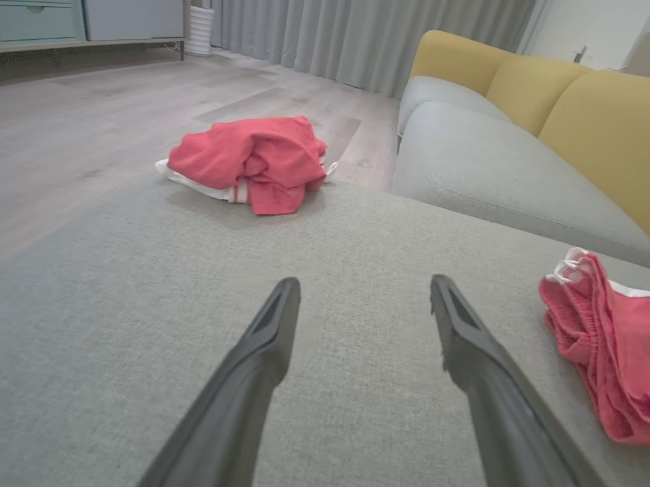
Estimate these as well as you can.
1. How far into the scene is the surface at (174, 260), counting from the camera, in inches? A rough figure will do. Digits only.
11
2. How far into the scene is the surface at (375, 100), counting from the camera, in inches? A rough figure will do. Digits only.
123
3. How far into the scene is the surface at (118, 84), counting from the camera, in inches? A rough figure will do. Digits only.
74
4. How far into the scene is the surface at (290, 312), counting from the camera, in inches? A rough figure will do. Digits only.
4
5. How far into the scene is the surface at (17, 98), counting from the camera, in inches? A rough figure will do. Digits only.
58
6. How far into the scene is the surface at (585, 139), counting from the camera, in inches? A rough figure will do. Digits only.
43
